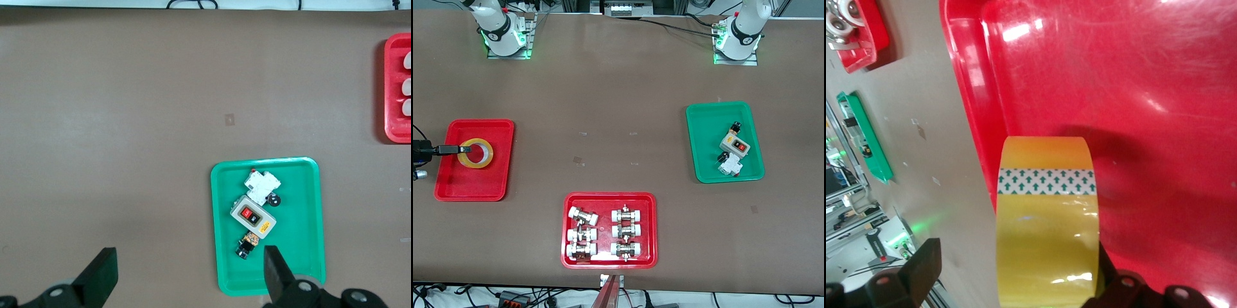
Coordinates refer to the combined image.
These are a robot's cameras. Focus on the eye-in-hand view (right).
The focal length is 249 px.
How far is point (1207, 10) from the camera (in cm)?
11.2
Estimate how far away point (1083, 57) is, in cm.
16.6
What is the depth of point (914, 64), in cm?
37.1
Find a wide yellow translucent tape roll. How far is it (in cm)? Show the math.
Position in the image: (1048, 224)
Endpoints: (996, 221), (1098, 221)
Size in pixels = 1098 - 996 = 102 px
Actual size ≈ 4.9 cm
Depth = focal length * actual size / size in pixels = 249 * 4.9 / 102 = 12.0 cm
